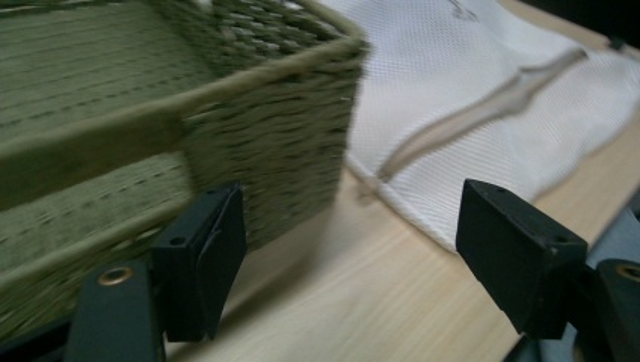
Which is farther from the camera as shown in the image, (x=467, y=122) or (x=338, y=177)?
(x=467, y=122)

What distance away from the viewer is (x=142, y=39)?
323mm

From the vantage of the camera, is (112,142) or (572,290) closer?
(572,290)

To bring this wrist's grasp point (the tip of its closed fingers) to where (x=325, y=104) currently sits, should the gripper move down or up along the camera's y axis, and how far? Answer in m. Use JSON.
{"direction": "up", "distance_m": 0.041}

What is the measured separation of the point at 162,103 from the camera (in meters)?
0.100

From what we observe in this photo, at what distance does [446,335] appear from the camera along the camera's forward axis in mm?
183

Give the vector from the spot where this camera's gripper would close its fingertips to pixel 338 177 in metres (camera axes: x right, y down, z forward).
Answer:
(0.002, -0.010, 0.092)

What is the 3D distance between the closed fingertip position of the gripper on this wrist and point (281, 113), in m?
0.046

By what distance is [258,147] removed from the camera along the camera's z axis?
136 millimetres

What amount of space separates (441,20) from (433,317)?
0.887 ft

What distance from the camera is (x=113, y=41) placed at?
31.5 cm

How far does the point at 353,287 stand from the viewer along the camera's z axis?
195 millimetres

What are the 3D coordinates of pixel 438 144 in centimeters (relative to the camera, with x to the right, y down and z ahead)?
(9.6, -3.0, 26.7)

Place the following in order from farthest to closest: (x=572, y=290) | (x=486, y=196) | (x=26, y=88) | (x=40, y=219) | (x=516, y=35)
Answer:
(x=516, y=35) > (x=26, y=88) > (x=40, y=219) > (x=486, y=196) > (x=572, y=290)

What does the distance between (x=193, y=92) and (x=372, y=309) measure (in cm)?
14.9

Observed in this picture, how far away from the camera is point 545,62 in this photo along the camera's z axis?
374mm

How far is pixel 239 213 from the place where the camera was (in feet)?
0.314

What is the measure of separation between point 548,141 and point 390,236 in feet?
0.632

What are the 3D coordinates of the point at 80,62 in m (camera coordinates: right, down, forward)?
(-0.214, -0.106, 0.290)

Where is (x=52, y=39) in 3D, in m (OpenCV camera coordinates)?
(-0.253, -0.133, 0.306)

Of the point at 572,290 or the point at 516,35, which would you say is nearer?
the point at 572,290

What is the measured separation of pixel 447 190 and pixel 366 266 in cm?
8.6

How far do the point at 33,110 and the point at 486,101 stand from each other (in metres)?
0.368

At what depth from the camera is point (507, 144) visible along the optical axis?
0.886 ft

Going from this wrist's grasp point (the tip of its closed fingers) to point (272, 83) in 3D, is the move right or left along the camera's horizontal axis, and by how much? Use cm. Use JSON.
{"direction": "left", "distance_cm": 2.7}

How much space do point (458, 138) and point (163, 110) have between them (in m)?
0.235

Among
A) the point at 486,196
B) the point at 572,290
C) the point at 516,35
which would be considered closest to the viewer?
the point at 572,290
